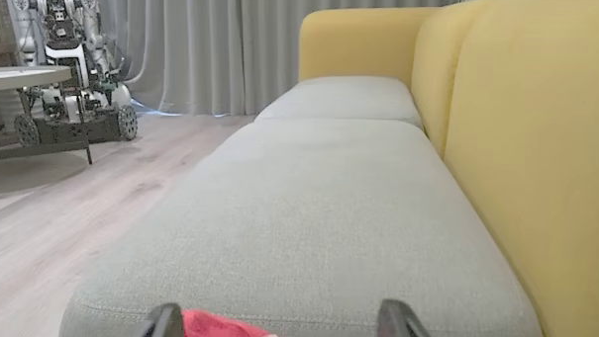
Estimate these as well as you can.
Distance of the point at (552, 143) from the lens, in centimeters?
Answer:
Roughly 59.3 centimeters from the viewpoint.
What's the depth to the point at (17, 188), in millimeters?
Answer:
1929 millimeters.
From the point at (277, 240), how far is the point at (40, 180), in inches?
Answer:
Around 69.0 inches, point to point.
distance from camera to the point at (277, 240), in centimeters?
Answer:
Around 60.7 centimeters.
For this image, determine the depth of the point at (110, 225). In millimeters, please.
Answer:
Roughly 1528 millimeters.
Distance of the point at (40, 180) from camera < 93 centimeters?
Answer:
no
